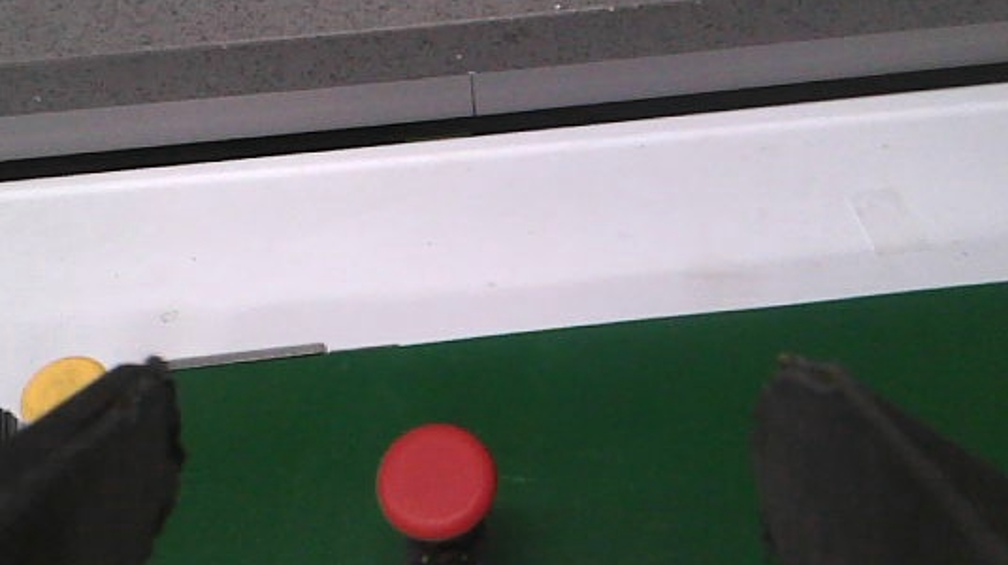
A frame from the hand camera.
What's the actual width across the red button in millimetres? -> 40 mm.
